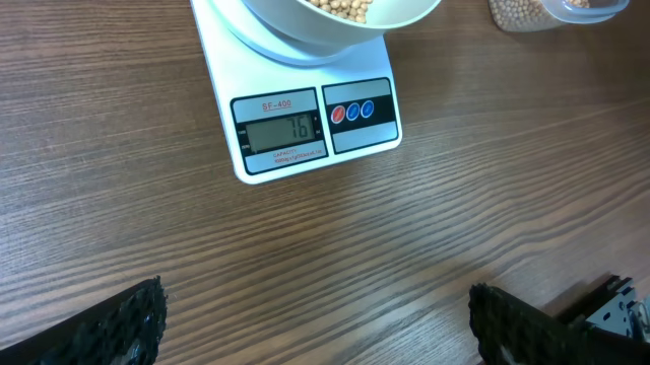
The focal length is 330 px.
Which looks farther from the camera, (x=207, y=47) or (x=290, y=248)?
(x=290, y=248)

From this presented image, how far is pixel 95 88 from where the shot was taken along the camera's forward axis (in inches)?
8.39

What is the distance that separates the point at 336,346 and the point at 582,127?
436mm

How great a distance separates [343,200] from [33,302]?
0.708ft

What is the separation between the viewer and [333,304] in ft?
0.89

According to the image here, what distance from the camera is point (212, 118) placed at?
0.796 feet

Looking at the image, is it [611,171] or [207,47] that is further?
[611,171]

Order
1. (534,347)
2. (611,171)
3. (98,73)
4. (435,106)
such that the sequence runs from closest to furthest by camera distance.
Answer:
(534,347), (98,73), (435,106), (611,171)

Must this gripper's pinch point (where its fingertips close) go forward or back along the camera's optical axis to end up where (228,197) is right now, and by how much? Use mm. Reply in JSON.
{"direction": "forward", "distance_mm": 148}

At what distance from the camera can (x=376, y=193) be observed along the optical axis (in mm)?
297

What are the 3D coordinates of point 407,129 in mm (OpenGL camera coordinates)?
(78, 52, -317)

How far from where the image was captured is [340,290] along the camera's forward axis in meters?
0.28

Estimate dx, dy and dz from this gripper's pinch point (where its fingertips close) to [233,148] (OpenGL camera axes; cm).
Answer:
(-6.4, 5.8, -13.5)

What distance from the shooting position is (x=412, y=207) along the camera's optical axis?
0.31 metres

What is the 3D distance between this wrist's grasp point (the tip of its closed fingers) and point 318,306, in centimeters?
18.4

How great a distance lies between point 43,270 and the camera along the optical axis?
19.5 cm

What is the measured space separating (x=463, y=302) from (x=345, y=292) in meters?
0.14

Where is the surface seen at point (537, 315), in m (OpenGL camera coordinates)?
(0.048, -0.030, -0.074)

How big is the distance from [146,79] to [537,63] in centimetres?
43.9

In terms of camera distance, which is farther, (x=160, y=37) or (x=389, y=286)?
(x=389, y=286)

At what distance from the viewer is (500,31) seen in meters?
0.39

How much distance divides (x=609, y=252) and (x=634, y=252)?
0.06 meters

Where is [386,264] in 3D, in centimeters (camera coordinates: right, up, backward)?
(5.4, -7.2, -29.6)

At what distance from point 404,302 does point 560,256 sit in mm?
240

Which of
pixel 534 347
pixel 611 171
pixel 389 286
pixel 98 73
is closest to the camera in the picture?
pixel 534 347

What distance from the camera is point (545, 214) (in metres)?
0.40

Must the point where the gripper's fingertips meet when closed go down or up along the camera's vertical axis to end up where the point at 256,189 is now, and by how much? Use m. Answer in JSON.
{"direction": "up", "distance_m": 0.030}
